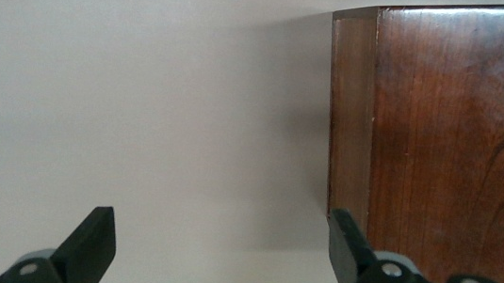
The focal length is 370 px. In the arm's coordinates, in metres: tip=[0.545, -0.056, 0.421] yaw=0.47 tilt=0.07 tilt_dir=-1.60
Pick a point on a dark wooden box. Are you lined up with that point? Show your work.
Dark wooden box: pixel (437, 103)
Where the gripper would land: (247, 89)
Gap right in the image ~ 0.200 m
Gap up in the image ~ 0.014 m (measured parallel to the ground, though from here the point appears below the landing spot)
Image right, in the arm's axes = (cos(yaw), sin(yaw)) = (cos(0.47), sin(0.47)) = (0.892, 0.453)
Image up, in the arm's axes = (-sin(yaw), cos(yaw)) = (-0.453, 0.892)
Move = gap right * image right + gap up * image up = 0.200 * (0.892, 0.453) + 0.014 * (-0.453, 0.892) = (0.172, 0.103) m
New position = tip + move = (0.545, -0.056) + (0.172, 0.103) = (0.717, 0.047) m
Distance to move = sqrt(0.172**2 + 0.103**2) = 0.200 m
Lined up (within 0.02 m)? 0.200 >= 0.02, so no
